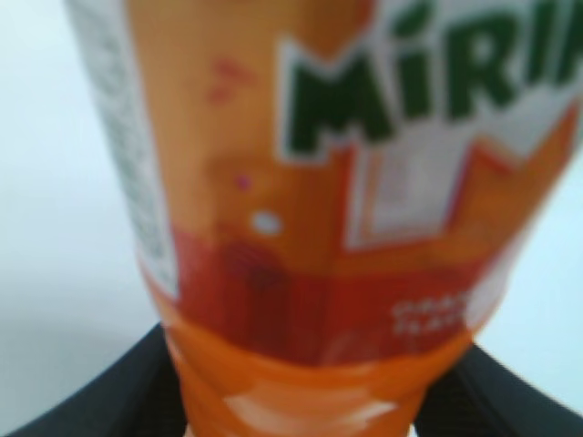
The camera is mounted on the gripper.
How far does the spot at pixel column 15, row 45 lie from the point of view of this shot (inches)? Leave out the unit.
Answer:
13.1
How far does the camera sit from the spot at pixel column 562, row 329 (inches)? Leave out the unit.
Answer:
6.8
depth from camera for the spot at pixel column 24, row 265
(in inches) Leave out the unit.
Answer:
7.3
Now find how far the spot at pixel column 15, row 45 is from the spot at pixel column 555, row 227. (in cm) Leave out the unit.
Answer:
36.9
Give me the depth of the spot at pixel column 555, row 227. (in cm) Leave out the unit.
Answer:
20.9
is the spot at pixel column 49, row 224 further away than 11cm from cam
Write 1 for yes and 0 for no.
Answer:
1
